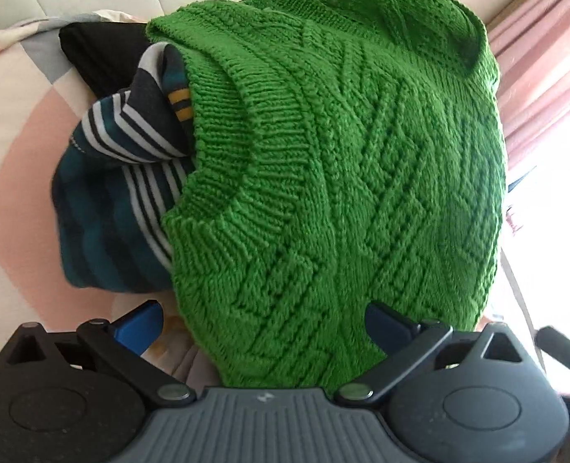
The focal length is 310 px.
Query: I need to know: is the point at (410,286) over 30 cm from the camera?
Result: no
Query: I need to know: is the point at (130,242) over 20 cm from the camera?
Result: no
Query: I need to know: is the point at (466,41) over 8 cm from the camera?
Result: yes
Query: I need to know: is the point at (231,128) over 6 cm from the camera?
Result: yes
